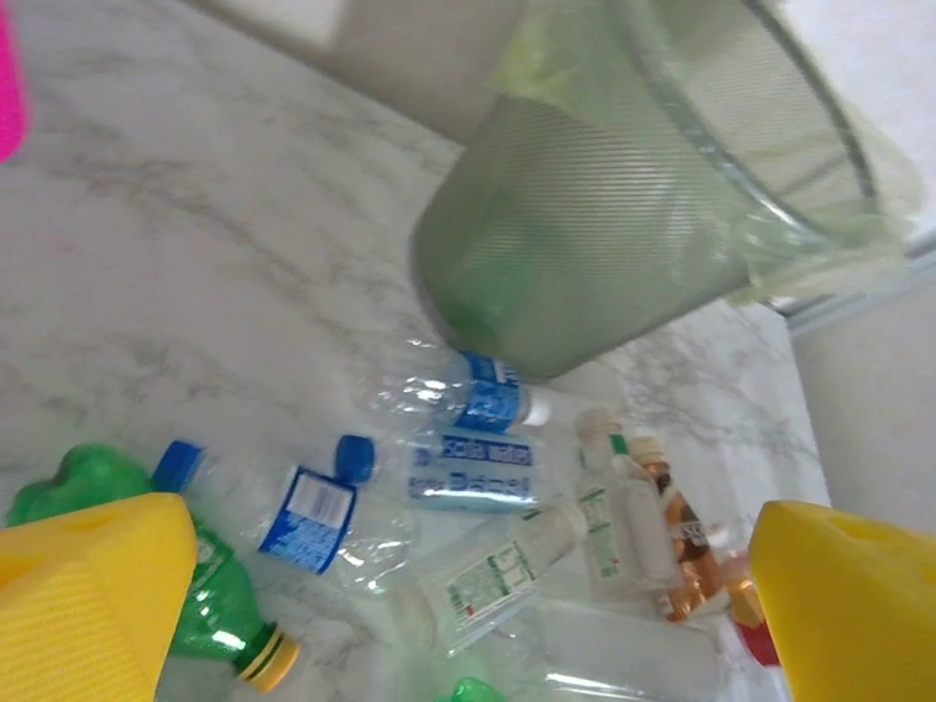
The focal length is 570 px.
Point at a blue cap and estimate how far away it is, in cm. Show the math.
Position in the image: (356, 452)
Endpoints: (334, 459), (375, 459)
Span in the image = 375 − 334 = 41 px
Real span ≈ 2.8 cm
Distance = focal length × real span ÷ span in the image = 570 × 2.8 ÷ 41 = 38.9 cm
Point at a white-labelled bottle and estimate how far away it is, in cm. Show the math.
Position in the image: (473, 584)
Endpoints: (465, 535), (516, 610)
Span in the image = √((516 − 465)² + (610 − 535)²) = 91 px
Real span ≈ 5.8 cm
Distance = focal length × real span ÷ span in the image = 570 × 5.8 ÷ 91 = 36.3 cm
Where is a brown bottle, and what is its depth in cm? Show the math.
Position in the image: (704, 595)
Endpoints: (652, 436), (698, 615)
Span in the image = √((698 − 652)² + (615 − 436)²) = 185 px
Real span ≈ 16.2 cm
Distance = focal length × real span ÷ span in the image = 570 × 16.2 ÷ 185 = 49.9 cm
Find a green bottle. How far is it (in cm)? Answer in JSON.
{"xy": [223, 628], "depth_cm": 29.1}
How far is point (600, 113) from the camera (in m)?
0.311
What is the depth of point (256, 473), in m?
0.379
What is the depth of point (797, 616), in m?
0.083
